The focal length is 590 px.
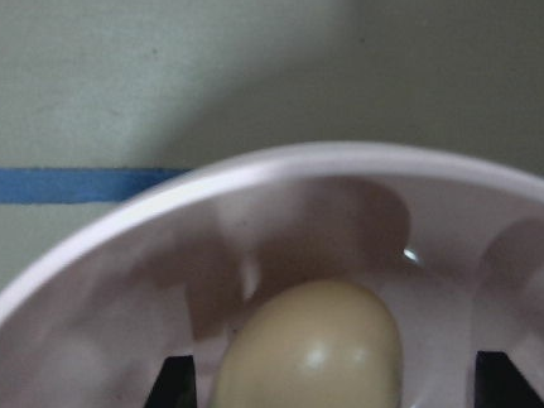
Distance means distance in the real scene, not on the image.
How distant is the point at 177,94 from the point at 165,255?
40mm

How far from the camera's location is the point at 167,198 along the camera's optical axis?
79 mm

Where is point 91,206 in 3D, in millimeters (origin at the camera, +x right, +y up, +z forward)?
(-48, -1, 157)

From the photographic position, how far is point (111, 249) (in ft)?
0.418

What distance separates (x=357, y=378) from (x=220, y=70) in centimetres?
8.0

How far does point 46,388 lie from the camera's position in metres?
0.131

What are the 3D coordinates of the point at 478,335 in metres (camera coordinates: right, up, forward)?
(0.055, -0.035, 0.156)

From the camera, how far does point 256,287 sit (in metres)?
0.158

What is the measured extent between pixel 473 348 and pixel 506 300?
0.021m

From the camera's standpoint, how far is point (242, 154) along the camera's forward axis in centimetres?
15.2

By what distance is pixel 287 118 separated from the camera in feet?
0.491

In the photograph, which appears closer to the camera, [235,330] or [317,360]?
[317,360]

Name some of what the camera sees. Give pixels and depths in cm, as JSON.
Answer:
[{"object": "egg", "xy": [311, 396], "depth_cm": 13.2}]

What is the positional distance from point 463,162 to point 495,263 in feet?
0.097

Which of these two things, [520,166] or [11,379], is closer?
[11,379]

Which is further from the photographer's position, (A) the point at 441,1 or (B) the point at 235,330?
(B) the point at 235,330

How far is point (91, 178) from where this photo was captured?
0.155 meters

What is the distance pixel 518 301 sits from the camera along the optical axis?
0.141 metres
